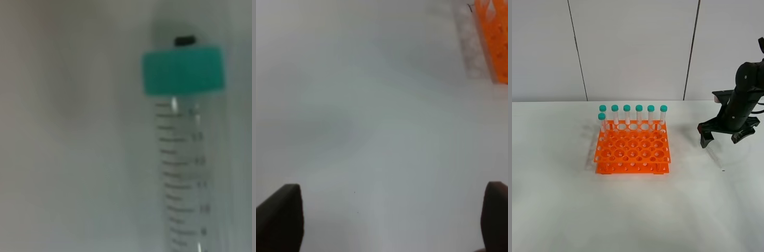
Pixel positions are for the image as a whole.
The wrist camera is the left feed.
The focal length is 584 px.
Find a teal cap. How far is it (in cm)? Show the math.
Pixel: (184, 71)
Edge pixels: (142, 74), (224, 67)
Size in the image = sqrt((224 - 142)^2 + (74 - 67)^2) = 82 px
Real size ≈ 2.1 cm
Distance = focal length * real size / size in the image = 584 * 2.1 / 82 = 15.0 cm
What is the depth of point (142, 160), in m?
0.170
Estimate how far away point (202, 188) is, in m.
0.164
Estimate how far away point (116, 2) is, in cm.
16.0
